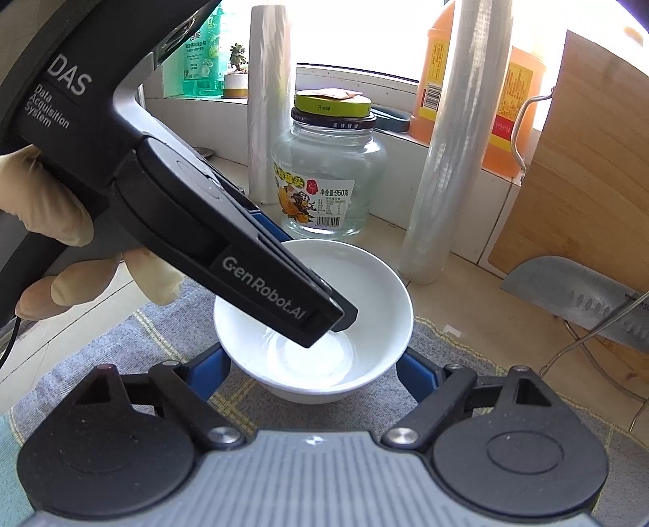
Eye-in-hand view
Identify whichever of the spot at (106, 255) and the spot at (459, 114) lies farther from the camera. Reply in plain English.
Of the spot at (106, 255) and the spot at (459, 114), the one farther from the camera is the spot at (459, 114).
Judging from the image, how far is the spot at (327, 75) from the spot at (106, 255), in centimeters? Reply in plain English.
The 3D distance between the spot at (327, 75) and the spot at (106, 255) comes to 46.5 centimetres.
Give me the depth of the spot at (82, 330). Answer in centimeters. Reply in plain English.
The spot at (82, 330) sits 20.6 centimetres from the camera.
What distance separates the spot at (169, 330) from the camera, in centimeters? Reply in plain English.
The spot at (169, 330) sits 21.6 centimetres from the camera.
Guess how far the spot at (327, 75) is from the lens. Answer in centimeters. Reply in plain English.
The camera sees the spot at (327, 75) at a depth of 41.7 centimetres.
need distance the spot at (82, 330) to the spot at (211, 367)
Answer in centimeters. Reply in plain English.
The Euclidean distance from the spot at (82, 330) to the spot at (211, 367) measures 18.6 centimetres.
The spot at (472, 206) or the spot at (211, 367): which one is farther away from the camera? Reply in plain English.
Depth comparison of the spot at (472, 206) and the spot at (211, 367): the farther is the spot at (472, 206).
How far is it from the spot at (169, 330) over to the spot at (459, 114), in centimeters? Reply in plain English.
The straight-line distance between the spot at (169, 330) and the spot at (459, 114) is 27.9 centimetres.
